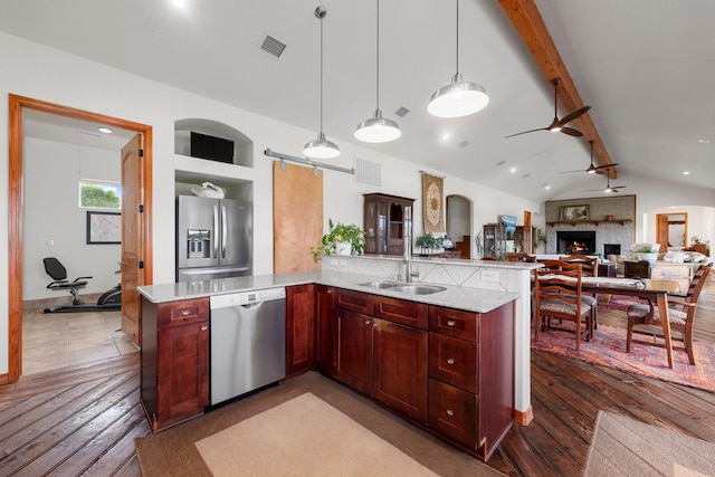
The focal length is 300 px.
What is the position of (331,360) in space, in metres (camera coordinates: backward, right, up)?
(-2.57, -0.23, -1.06)

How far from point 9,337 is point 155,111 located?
2535 millimetres

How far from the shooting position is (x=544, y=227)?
1338 cm

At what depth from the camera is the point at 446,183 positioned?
7.71 m

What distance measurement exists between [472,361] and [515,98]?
15.6 ft

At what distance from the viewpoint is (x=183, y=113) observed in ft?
11.6

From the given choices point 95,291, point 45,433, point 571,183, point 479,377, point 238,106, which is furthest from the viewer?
point 571,183

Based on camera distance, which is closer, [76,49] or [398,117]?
[76,49]

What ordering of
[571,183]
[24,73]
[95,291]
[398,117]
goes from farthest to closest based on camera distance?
[571,183]
[95,291]
[398,117]
[24,73]

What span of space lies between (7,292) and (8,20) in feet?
7.49

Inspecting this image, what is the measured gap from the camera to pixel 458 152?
21.5ft

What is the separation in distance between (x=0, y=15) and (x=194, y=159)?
174cm

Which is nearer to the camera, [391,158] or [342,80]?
[342,80]

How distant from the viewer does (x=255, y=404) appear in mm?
2273

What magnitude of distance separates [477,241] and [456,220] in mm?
1069

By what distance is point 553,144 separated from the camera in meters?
7.32

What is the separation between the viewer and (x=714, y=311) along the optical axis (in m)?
4.98

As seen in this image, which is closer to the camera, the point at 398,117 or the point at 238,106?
the point at 238,106

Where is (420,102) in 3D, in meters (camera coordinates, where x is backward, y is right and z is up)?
(-4.39, 0.94, 2.03)

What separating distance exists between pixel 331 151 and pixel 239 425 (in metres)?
2.23

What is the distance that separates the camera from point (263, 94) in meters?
3.78

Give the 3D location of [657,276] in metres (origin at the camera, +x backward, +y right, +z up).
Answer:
(-6.46, 6.56, -0.83)

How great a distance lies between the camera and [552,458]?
1.71 meters
